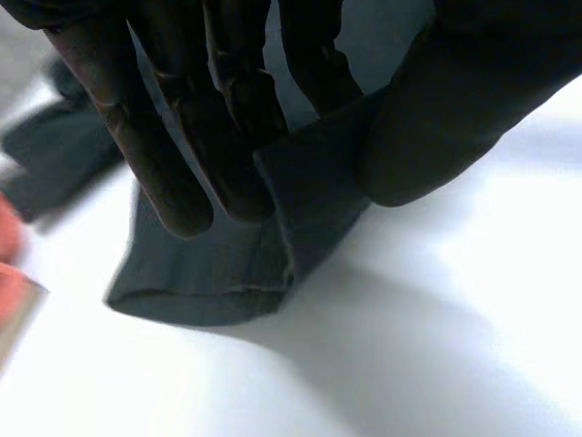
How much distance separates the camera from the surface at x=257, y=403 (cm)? I'd say 21.0 cm.
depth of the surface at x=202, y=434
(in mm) That's 214 mm.
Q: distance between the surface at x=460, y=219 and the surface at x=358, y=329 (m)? Around 0.079 m, point to point.
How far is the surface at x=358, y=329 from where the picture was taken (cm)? I'd say 20.9 cm.
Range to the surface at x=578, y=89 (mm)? It's 233 mm away.
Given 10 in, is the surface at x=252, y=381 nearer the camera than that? Yes
